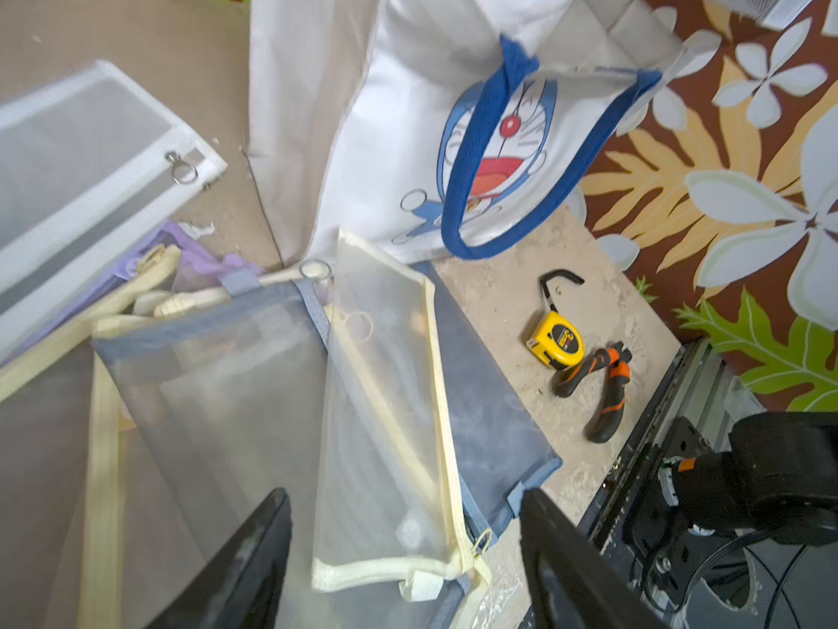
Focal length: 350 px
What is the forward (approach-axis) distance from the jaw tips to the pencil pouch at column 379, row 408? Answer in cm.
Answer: 13.5
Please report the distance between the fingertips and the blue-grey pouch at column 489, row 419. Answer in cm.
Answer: 24.6
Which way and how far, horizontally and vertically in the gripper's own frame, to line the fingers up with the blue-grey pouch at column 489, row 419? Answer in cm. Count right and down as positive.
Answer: 7.5, 14.3
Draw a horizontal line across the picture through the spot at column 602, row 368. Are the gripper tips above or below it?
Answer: below
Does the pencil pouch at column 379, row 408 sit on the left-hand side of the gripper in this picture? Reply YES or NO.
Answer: YES
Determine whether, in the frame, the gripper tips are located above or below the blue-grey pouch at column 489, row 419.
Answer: below
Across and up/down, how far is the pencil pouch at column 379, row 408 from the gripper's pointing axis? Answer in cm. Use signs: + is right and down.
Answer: -2.0, 8.6
